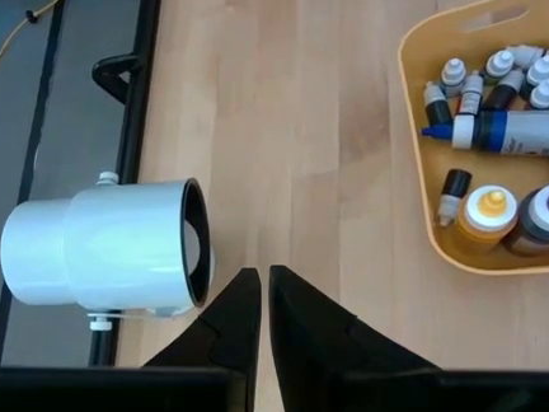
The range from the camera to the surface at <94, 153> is 1622 millimeters.
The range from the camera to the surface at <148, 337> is 422 millimeters.
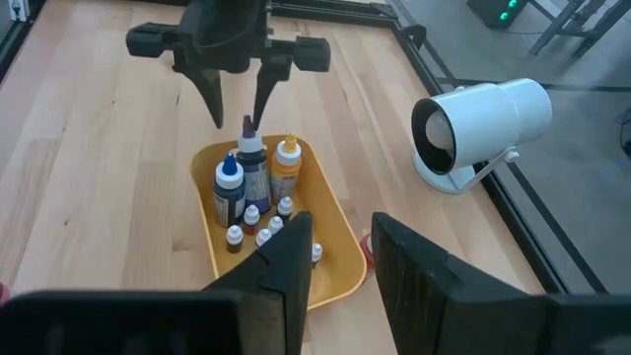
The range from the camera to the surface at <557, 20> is 2646 millimeters.
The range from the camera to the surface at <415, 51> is 723 millimeters.
